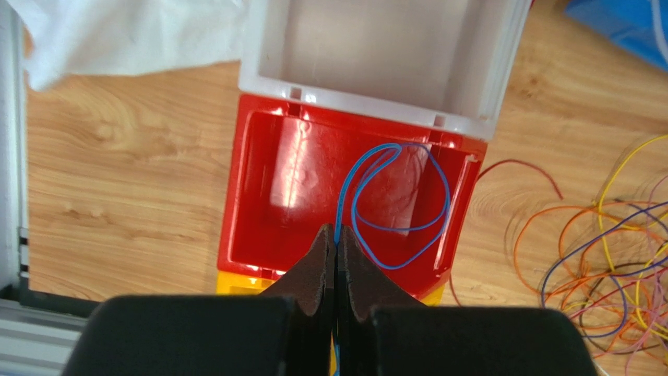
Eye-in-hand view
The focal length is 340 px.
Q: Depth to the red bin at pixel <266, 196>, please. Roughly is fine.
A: Estimated at 29 cm.
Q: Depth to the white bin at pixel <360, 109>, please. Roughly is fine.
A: Estimated at 21 cm.
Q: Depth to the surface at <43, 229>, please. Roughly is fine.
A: Estimated at 31 cm.
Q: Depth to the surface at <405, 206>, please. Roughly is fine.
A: Estimated at 30 cm.
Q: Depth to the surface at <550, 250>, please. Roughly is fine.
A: Estimated at 31 cm.
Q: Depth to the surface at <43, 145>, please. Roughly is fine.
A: Estimated at 29 cm.
